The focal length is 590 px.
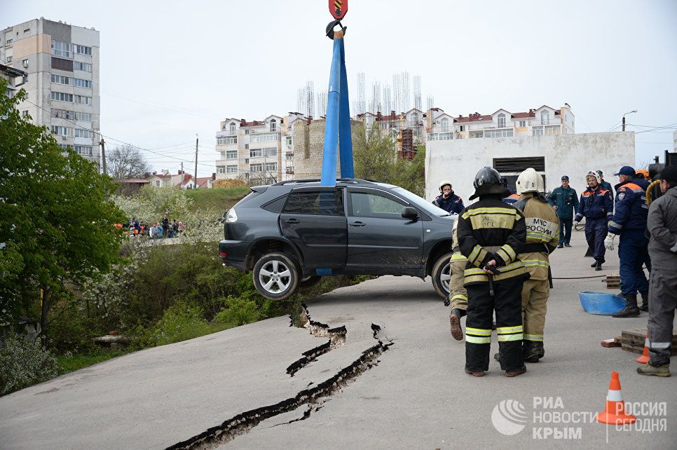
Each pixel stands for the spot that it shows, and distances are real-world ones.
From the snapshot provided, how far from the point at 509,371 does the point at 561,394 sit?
2.15ft

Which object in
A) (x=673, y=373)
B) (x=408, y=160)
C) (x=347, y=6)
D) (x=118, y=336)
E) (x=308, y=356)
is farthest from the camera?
(x=408, y=160)

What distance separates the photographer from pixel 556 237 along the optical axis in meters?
6.20

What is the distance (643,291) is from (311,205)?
5.38m

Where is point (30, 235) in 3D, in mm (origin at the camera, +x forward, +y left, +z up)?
(16391, 8487, -299)

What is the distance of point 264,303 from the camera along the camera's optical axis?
480 inches

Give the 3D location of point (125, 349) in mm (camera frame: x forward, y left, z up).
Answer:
(16562, 5941, -3463)

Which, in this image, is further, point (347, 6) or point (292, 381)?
point (347, 6)

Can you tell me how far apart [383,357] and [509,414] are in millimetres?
2470

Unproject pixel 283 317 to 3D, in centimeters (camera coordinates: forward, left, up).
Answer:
(1046, 97, -163)

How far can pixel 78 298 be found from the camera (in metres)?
19.2

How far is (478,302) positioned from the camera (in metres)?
5.51

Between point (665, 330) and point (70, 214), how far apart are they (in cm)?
1641

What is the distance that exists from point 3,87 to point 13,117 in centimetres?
91

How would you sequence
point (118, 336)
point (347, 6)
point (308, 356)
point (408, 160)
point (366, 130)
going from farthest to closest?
point (408, 160) → point (366, 130) → point (118, 336) → point (347, 6) → point (308, 356)

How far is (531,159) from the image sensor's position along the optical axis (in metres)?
28.7

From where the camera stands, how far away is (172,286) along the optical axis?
16.5 m

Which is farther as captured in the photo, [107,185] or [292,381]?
[107,185]

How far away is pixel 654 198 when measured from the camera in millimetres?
6215

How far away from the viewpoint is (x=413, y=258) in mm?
9930

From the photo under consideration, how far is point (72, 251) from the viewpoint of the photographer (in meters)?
17.5

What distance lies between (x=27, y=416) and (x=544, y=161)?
26151 millimetres

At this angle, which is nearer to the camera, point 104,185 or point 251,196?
point 251,196
